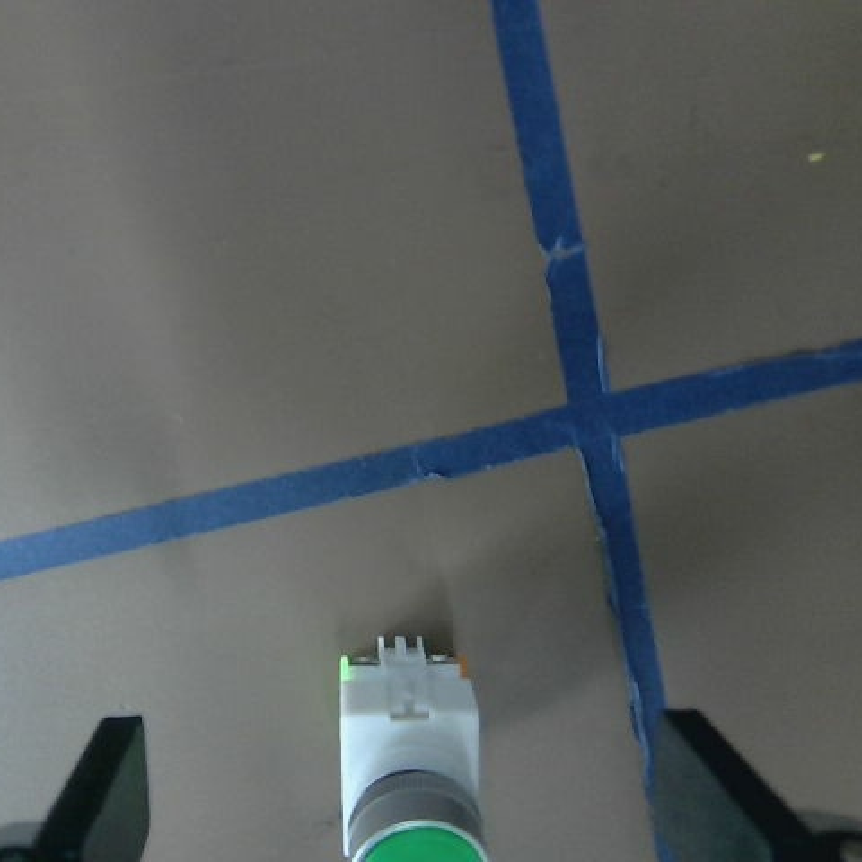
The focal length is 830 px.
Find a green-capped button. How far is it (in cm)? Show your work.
Location: (408, 765)
Edge pixels: (340, 751), (480, 746)
Apparent size = √((480 - 340)² + (751 - 746)²) = 140 px
Physical size ≈ 3.0 cm
Distance from the camera = focal length · physical size / apparent size = 830 · 3.0 / 140 = 17.8 cm
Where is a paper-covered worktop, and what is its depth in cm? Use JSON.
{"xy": [106, 270], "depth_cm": 19.0}
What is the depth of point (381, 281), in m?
0.189
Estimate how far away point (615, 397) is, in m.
0.194
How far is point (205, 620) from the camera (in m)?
0.209
